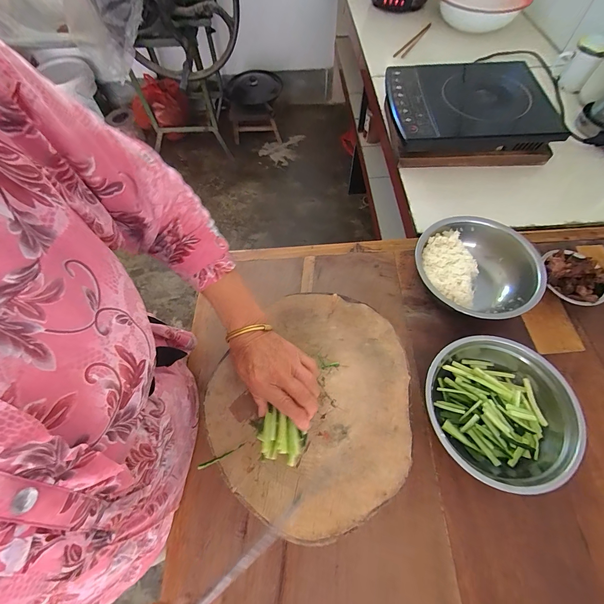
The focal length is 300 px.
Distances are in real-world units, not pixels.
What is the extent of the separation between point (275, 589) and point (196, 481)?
16.9 centimetres

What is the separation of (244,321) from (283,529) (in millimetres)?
237

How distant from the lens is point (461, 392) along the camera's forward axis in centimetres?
46.1

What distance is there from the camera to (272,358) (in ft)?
1.21

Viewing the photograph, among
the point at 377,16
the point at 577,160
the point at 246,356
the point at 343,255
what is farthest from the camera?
the point at 377,16

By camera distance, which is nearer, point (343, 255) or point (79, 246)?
point (79, 246)

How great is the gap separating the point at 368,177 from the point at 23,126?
1.20 meters

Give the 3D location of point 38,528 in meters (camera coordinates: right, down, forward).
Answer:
(-0.158, 0.136, 0.182)

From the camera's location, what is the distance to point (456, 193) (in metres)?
0.71

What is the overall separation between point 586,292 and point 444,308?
0.23 metres

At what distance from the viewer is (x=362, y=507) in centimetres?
33.9

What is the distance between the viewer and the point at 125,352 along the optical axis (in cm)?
24.2

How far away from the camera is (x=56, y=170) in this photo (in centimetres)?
21.7

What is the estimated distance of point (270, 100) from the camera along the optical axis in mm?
1619

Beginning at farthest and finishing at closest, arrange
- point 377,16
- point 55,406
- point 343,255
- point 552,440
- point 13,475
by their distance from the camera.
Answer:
point 377,16 → point 343,255 → point 552,440 → point 55,406 → point 13,475

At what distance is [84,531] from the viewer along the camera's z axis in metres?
0.21

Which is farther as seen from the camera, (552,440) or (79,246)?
(552,440)

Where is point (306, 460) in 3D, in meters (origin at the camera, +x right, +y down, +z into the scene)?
(0.006, 0.191, 0.364)

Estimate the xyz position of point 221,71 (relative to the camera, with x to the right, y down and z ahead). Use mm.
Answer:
(-458, -1319, 1731)

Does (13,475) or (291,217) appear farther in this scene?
(291,217)

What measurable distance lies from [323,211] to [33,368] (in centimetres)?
149.8

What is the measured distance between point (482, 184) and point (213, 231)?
0.66 meters

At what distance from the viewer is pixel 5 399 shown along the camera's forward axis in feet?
0.55
